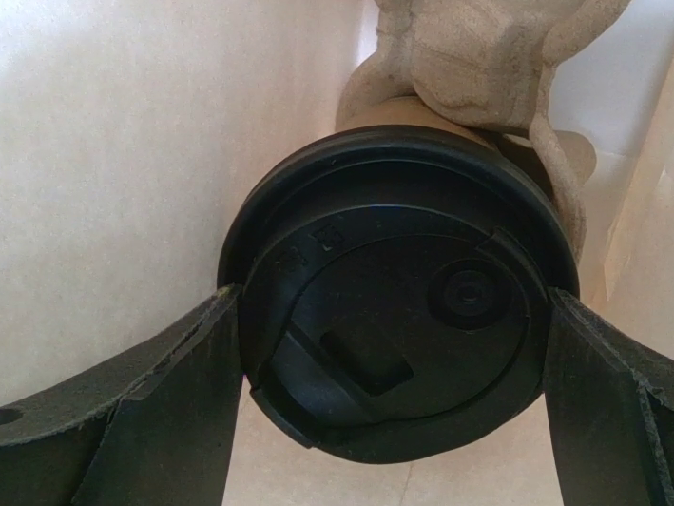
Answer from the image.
3D distance between pixel (662, 33) and pixel (656, 408) (centimetres) = 14.8
d(pixel (327, 351), pixel (333, 280)) (centimetres) = 1.8
measured depth of pixel (662, 33) (centimetres) = 18.2
